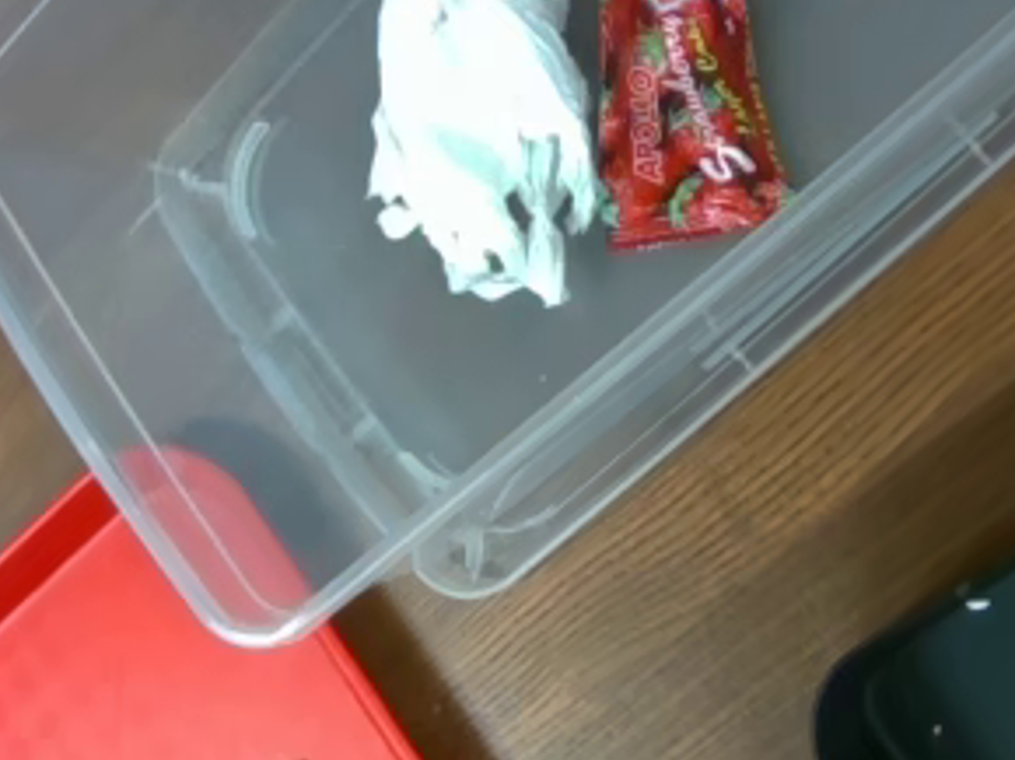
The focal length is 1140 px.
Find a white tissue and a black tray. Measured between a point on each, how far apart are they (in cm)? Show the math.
White tissue: at (481, 106), depth ≈ 31.9 cm
Black tray: at (978, 730), depth ≈ 30.5 cm
Gap in the image plane ≈ 21.8 cm
Depth gap = 31.9 − 30.5 = 1.4 cm
Distance = √(gap in the image plane² + depth gap²) = √(21.8² + 1.4²) = 21.8 cm
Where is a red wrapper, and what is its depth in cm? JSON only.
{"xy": [691, 159], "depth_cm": 31.1}
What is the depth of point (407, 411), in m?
0.356
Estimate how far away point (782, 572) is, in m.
0.324
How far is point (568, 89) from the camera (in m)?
0.316
